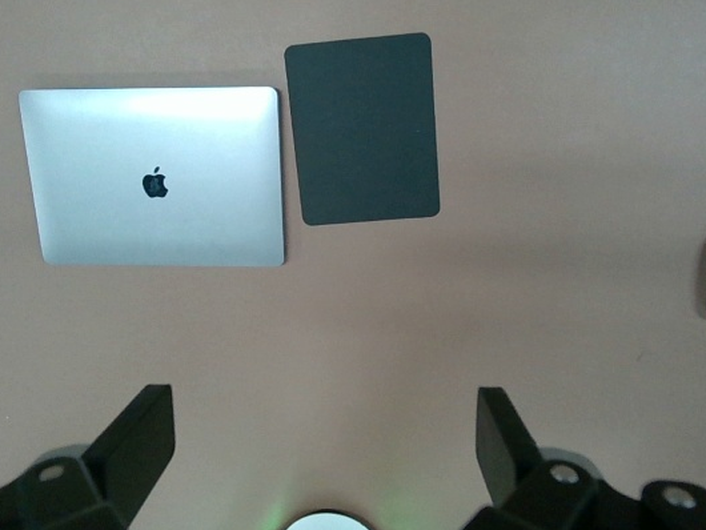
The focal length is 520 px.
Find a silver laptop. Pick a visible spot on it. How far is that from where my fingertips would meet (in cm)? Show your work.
Where the fingertips would meet: at (324, 413), depth ≈ 16.4 cm
Silver laptop: at (149, 176), depth ≈ 60.9 cm
Forward = object depth - fingertip depth = 60.9 - 16.4 = 44.5 cm
Right of the fingertips ≈ -23.5 cm
Down from the fingertips ≈ -11.2 cm
Straight-line distance = sqrt(forward^2 + right^2 + down^2) = sqrt(44.5^2 + (-23.5)^2 + (-11.2)^2) = 51.6 cm
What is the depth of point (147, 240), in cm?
62.8
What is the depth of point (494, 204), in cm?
60.8
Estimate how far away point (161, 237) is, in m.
0.627
